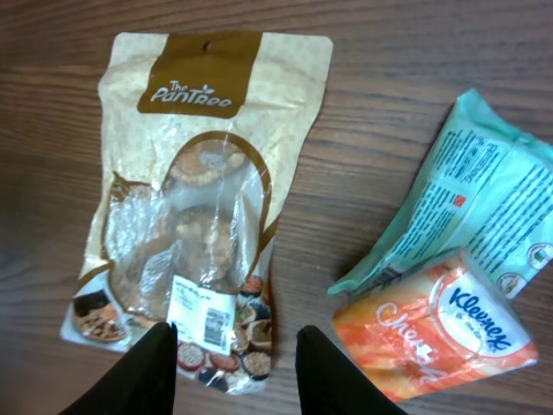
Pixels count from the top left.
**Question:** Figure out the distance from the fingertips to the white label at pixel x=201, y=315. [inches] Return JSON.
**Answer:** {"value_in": 5.6}

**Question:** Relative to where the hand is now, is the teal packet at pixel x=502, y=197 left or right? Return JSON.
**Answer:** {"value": "right"}

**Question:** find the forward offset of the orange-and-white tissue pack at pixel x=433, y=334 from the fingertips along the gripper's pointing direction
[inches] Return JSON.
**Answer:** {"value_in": 2.3}

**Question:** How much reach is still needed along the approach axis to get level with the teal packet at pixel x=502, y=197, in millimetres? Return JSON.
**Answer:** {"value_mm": 90}

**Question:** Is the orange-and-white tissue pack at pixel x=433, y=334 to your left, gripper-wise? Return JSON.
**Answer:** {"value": false}

